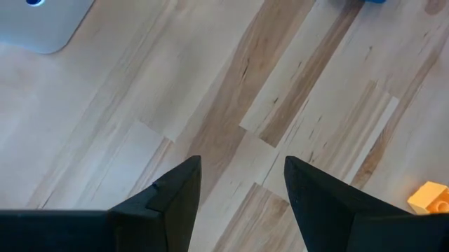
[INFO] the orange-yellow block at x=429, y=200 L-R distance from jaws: right 18.7 cm
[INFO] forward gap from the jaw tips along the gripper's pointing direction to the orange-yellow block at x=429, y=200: 8.5 cm
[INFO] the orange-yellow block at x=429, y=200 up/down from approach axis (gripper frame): down 8.5 cm
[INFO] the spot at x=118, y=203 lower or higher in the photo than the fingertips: lower
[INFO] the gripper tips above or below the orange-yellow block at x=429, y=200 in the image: above
